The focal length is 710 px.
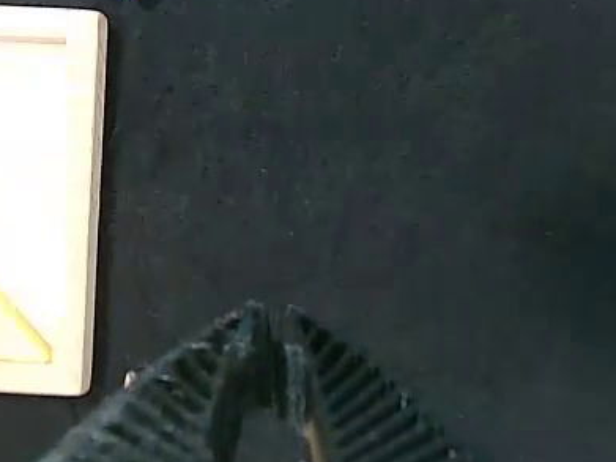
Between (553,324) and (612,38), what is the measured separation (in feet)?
0.307

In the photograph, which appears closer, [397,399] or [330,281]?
[397,399]

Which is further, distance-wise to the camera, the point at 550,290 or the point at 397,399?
the point at 550,290

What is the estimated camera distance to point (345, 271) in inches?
9.09

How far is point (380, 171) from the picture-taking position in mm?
231

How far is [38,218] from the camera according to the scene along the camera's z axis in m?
0.229

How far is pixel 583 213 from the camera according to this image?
0.757 feet

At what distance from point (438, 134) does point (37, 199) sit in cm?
13.1

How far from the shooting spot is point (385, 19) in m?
0.231

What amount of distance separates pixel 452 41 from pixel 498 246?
68mm

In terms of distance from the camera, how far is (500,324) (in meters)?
0.231

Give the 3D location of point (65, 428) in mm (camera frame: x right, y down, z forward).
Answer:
(-78, 64, 232)

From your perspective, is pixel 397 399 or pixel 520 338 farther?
pixel 520 338

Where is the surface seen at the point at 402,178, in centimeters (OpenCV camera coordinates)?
(3.1, -1.7, 23.1)

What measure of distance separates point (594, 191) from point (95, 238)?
0.531 ft

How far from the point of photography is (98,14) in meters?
0.230

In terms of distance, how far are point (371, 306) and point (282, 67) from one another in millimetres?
83

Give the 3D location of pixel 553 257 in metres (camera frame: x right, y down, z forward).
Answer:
(0.079, 0.009, 0.231)

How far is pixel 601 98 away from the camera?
23.1cm

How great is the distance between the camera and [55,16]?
0.230 m

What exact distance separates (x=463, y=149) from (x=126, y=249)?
0.373ft
